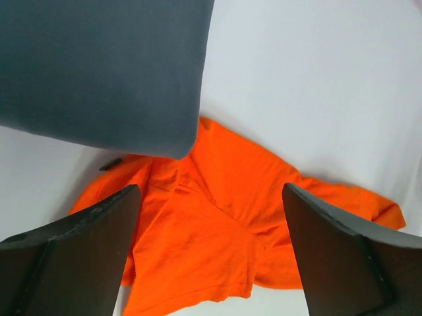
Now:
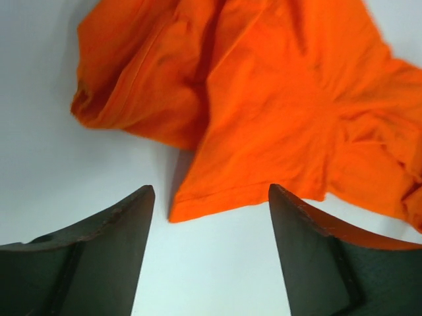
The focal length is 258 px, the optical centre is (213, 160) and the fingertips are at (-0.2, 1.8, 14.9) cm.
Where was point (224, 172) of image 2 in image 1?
[160, 291]
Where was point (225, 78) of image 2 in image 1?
[151, 238]
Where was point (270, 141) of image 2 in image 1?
[195, 264]
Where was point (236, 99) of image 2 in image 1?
[163, 245]
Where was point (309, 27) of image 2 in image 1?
[216, 186]
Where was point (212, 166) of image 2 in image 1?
[149, 291]
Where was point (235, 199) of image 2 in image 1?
[174, 305]
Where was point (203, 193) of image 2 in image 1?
[146, 307]
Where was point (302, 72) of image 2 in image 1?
[216, 213]
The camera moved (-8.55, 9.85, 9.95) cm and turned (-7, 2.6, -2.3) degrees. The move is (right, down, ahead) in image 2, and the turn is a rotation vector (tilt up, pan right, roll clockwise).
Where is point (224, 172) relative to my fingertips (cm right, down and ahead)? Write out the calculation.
Same point in image 1: (160, 291)
Lens distortion: small
Without the rotation = (160, 291) rotated by (7, -2.6, 2.3) degrees = (146, 252)
Parallax in y = 252 - 172 = 80 px
Pixels from centre = 252 - 160 = 92 px
Depth = (focal length × move down - pixels from centre × move ahead) / parallax = (258 × 9.85 - 92 × 9.95) / 80 = (2541.3 - 915.4) / 80 = 1625.9 / 80 = 20.3 cm
Right of the camera = (x - centre x) × depth / focal length = (224 - 213) × 20.3 / 258 = 0.9 cm
Down from the camera = (y - centre y) × depth / focal length = (172 - 160) × 20.3 / 258 = 0.9 cm
From the fingertips = (right, down, depth) - fingertips = (0.9, 0.9, 20.3) - (-0.2, 1.8, 14.9) = (1.1, -0.9, 5.4) cm
Between the fingers? no
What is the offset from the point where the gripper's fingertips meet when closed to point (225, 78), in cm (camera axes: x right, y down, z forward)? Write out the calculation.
Same point in image 1: (151, 238)
Lens distortion: small
Without the rotation = (151, 238) rotated by (7, -2.6, 2.3) degrees = (138, 203)
Parallax in y = 203 - 78 = 125 px
Pixels from centre = 203 - 160 = 43 px
Depth = (focal length × move down - pixels from centre × move ahead) / parallax = (258 × 9.85 - 43 × 9.95) / 125 = (2541.3 - 427.85) / 125 = 2113.45 / 125 = 16.9 cm
Right of the camera = (x - centre x) × depth / focal length = (225 - 213) × 16.9 / 258 = 0.8 cm
Down from the camera = (y - centre y) × depth / focal length = (78 - 160) × 16.9 / 258 = -5.4 cm
From the fingertips = (right, down, depth) - fingertips = (0.8, -5.4, 16.9) - (-0.2, 1.8, 14.9) = (1.0, -7.2, 2.0) cm
Between the fingers? no
